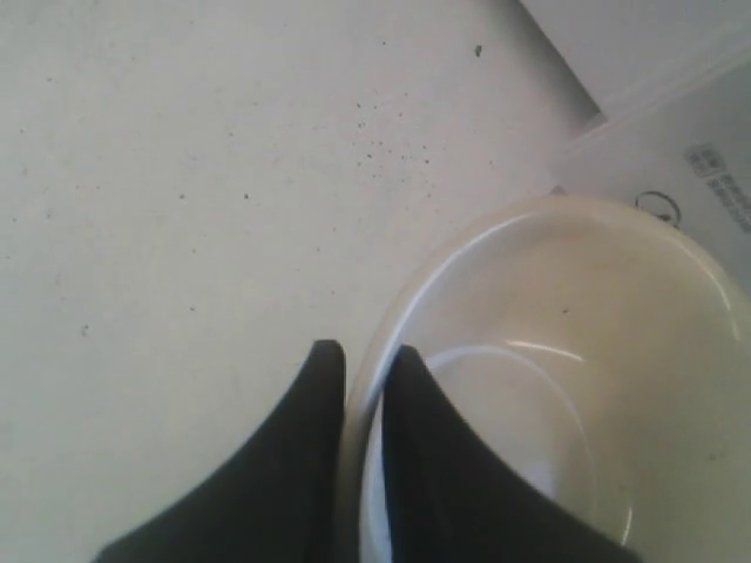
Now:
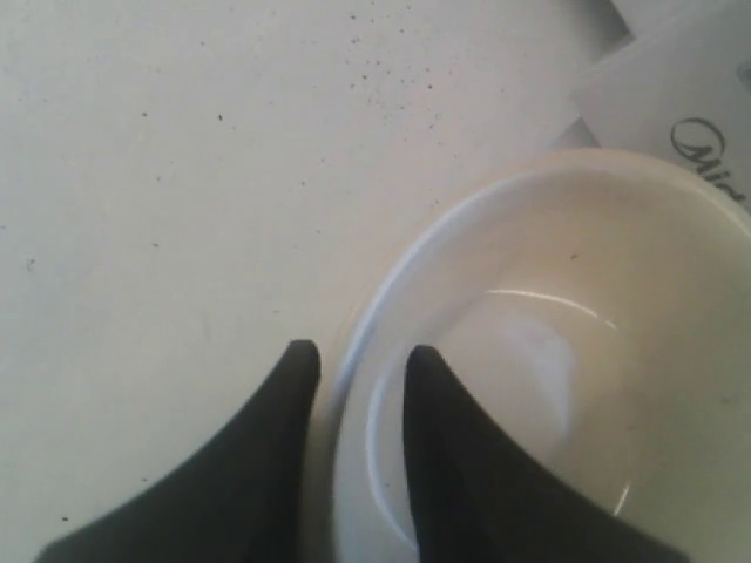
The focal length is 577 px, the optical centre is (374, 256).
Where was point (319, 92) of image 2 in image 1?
[331, 170]
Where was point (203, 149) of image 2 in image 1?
[231, 224]
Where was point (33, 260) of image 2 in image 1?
[87, 327]
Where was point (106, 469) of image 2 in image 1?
[150, 512]
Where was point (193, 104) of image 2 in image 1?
[222, 186]
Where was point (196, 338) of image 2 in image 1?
[227, 391]
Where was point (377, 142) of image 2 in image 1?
[382, 212]
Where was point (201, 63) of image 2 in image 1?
[229, 150]
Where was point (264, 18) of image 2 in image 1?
[282, 109]
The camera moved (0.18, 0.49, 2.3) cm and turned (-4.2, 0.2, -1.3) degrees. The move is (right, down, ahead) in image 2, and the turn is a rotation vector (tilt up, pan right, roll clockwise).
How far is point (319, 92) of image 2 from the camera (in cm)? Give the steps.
Same point in image 1: (331, 170)
Lens distortion: small
With the camera's turn undone = (331, 170) rotated by (4.2, -0.2, 1.3) degrees = (331, 125)
Disparity in y = 125 - 92 = 33 px
Pixels from centre = 125 - 256 = -131 px
Depth = (focal length * move down - pixels from centre * move ahead) / disparity = (577 * 0.49 - (-131) * 2.3) / 33 = (282.73 - (-301.3)) / 33 = 584.03 / 33 = 17.7 cm
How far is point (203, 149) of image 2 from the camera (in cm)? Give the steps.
Same point in image 1: (231, 224)
Lens distortion: small
With the camera's turn undone = (231, 224) rotated by (4.2, -0.2, 1.3) degrees = (229, 178)
Disparity in y = 178 - 149 = 29 px
Pixels from centre = 178 - 256 = -78 px
Depth = (focal length * move down - pixels from centre * move ahead) / disparity = (577 * 0.49 - (-78) * 2.3) / 29 = (282.73 - (-179.4)) / 29 = 462.13 / 29 = 15.9 cm
